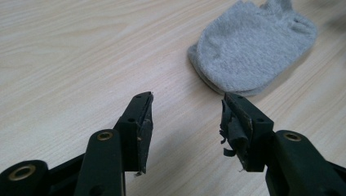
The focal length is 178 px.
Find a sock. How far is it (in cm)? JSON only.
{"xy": [252, 45], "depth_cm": 16.7}
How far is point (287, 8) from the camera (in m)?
0.201
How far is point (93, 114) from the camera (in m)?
0.133
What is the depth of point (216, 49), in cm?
16.1
